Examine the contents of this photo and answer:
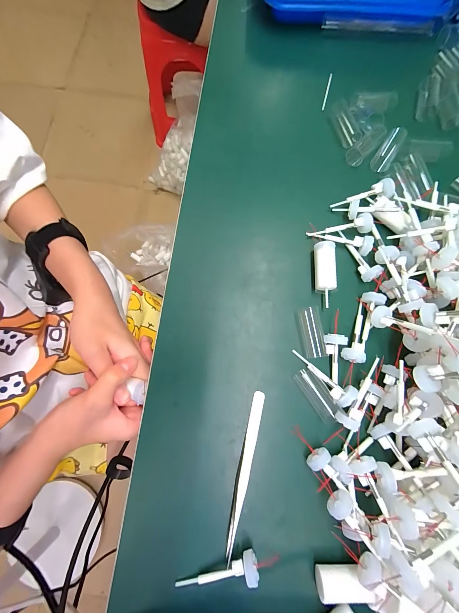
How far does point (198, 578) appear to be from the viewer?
0.196 meters

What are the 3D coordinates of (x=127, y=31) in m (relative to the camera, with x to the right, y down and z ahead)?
(-0.580, -1.568, 1.381)

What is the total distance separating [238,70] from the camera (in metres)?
0.336

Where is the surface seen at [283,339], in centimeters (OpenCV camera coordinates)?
(5.4, 3.4, 24.4)

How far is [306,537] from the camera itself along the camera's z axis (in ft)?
0.685

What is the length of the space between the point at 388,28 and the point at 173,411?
56.0cm

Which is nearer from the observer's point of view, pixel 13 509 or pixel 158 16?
pixel 13 509

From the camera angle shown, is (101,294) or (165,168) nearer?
(101,294)

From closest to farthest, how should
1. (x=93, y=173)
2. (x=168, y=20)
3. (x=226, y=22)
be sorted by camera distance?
1. (x=226, y=22)
2. (x=168, y=20)
3. (x=93, y=173)

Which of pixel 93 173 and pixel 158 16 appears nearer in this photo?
pixel 158 16

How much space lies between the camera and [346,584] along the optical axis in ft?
0.616

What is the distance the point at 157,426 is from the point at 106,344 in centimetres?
9.4

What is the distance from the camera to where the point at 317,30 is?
1.115 ft

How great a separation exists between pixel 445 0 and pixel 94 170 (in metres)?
1.286

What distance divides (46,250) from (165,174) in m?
0.923

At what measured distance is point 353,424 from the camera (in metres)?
0.214

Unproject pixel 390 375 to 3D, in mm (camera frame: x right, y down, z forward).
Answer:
(150, 64, 226)

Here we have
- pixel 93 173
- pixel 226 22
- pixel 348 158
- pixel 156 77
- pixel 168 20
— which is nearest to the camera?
pixel 348 158

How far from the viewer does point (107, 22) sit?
4.658 ft

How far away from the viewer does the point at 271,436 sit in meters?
0.225

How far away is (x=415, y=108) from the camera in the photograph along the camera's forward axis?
311 mm

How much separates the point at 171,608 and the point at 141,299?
374 millimetres

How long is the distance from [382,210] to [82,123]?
1568mm
